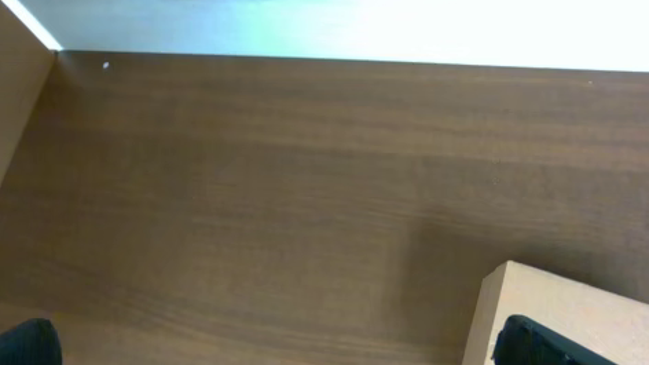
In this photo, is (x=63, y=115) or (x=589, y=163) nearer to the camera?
(x=589, y=163)

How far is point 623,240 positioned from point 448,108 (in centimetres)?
25.9

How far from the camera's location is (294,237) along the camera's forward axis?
579 millimetres

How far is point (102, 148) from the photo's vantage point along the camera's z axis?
0.658 m

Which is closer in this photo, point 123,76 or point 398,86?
point 398,86

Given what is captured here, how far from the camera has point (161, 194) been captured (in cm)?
61.8

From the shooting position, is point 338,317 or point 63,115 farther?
point 63,115

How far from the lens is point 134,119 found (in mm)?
674

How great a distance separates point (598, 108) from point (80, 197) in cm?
72.8

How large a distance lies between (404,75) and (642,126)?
305 mm

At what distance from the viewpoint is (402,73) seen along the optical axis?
0.664 m

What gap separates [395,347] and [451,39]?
40.5cm

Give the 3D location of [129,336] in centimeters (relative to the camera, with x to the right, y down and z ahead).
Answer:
(-24.7, 19.5, 54.3)

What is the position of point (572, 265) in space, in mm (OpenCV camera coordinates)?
(285, 95, 542)

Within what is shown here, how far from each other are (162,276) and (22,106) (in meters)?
0.392

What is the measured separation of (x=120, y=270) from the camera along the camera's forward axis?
1.898 feet

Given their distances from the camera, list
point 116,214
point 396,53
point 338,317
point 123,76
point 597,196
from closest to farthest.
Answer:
point 338,317
point 597,196
point 116,214
point 396,53
point 123,76

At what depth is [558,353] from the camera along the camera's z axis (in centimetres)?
7.9

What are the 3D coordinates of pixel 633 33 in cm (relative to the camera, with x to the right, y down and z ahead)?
(37.4, -18.1, 57.7)

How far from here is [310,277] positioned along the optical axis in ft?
1.829

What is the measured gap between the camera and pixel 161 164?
0.637m

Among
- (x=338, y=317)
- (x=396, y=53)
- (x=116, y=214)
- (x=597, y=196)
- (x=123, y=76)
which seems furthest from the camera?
(x=123, y=76)

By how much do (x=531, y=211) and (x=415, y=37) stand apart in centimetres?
27.1
